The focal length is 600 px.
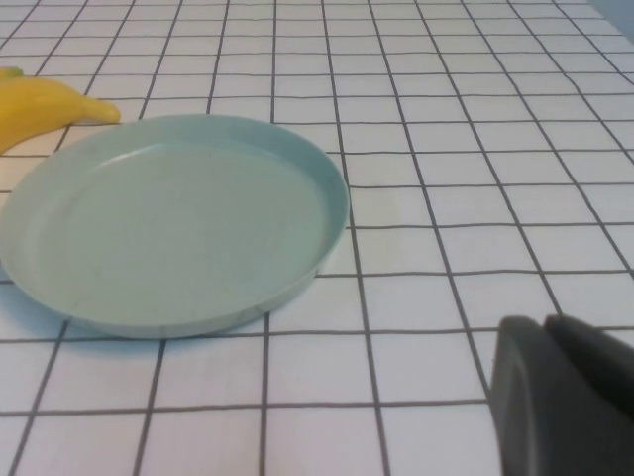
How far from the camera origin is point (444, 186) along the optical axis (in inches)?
15.12

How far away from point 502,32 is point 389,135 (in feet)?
0.71

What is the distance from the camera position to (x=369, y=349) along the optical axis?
28.7 cm

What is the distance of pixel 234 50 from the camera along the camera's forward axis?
0.53m

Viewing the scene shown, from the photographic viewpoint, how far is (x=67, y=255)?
33.0cm

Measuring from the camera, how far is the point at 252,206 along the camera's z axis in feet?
1.19

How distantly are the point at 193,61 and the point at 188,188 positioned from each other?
0.18 meters

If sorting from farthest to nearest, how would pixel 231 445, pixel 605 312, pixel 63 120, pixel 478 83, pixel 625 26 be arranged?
1. pixel 625 26
2. pixel 478 83
3. pixel 63 120
4. pixel 605 312
5. pixel 231 445

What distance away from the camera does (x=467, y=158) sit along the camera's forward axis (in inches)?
16.11

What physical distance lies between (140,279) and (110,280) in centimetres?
1.5

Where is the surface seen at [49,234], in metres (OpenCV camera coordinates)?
(-0.150, -0.009, 0.341)

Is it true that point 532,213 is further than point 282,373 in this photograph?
Yes

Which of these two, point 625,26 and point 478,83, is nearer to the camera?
point 478,83

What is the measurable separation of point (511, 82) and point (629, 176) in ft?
0.45

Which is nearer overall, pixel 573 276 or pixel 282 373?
pixel 282 373

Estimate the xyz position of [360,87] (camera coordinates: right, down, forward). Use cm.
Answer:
(3.6, -13.0, 48.2)

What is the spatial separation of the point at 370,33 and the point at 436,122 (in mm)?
163

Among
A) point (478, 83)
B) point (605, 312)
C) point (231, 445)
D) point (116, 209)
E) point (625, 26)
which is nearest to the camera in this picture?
point (231, 445)

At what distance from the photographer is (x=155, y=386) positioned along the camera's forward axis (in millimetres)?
271

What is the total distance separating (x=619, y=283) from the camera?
32.2 centimetres

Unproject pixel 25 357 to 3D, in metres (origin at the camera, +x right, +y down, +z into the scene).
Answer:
(-0.135, 0.050, 0.283)

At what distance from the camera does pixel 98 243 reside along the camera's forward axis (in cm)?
33.7

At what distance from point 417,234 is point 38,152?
0.26 metres
